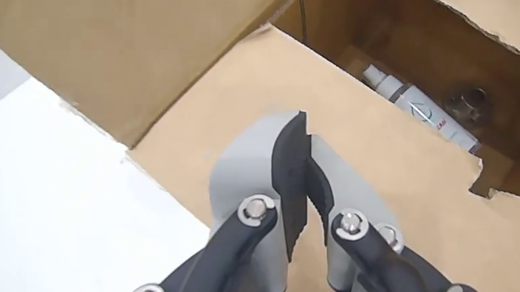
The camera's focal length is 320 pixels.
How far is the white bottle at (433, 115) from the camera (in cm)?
32.5
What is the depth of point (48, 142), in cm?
36.2
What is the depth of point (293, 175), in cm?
10.7
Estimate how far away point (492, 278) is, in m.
0.16
